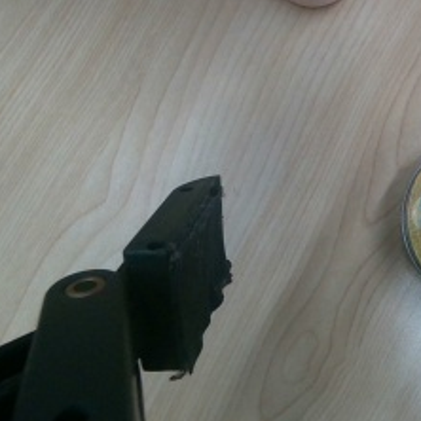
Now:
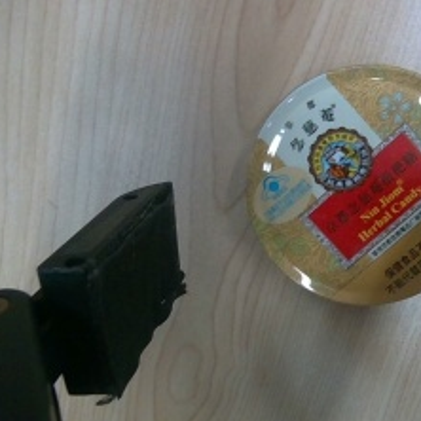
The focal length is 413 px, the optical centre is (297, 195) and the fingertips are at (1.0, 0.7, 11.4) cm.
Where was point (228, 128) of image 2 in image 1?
[387, 162]
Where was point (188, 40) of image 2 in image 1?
[371, 97]
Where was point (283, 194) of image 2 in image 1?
out of view
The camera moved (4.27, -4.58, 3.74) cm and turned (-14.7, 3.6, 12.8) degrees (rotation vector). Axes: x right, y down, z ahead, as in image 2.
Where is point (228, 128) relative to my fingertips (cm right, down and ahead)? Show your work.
Same point in image 1: (387, 162)
Lens distortion: small
With the camera's turn undone = (387, 162) rotated by (14.7, -3.6, -12.8) degrees = (343, 35)
Shift in x = 343 - 228 = 115 px
Pixels from centre = 343 - 297 = 46 px
Depth = (focal length * move right - pixels from centre * move ahead) / shift = (413 * 4.27 - 46 * 3.74) / 115 = (1763.51 - 172.04) / 115 = 1591.47 / 115 = 13.8 cm
Right of the camera = (x - centre x) * depth / focal length = (228 - 297) * 13.8 / 413 = -2.3 cm
Down from the camera = (y - centre y) * depth / focal length = (128 - 195) * 13.8 / 413 = -2.2 cm
From the fingertips = (right, down, depth) - fingertips = (-2.3, -2.2, 13.8) - (1.0, 0.7, 11.4) = (-3.3, -2.9, 2.4) cm
Between the fingers? no
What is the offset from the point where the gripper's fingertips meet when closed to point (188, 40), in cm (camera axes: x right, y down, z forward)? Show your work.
Same point in image 1: (371, 97)
Lens distortion: small
With the camera's turn undone = (371, 97) rotated by (14.7, -3.6, -12.8) degrees = (313, -36)
Shift in x = 313 - 188 = 125 px
Pixels from centre = 313 - 297 = 16 px
Depth = (focal length * move right - pixels from centre * move ahead) / shift = (413 * 4.27 - 16 * 3.74) / 125 = (1763.51 - 59.84) / 125 = 1703.67 / 125 = 13.6 cm
Right of the camera = (x - centre x) * depth / focal length = (188 - 297) * 13.6 / 413 = -3.6 cm
Down from the camera = (y - centre y) * depth / focal length = (40 - 195) * 13.6 / 413 = -5.1 cm
From the fingertips = (right, down, depth) - fingertips = (-3.6, -5.1, 13.6) - (1.0, 0.7, 11.4) = (-4.6, -5.8, 2.2) cm
Between the fingers? no
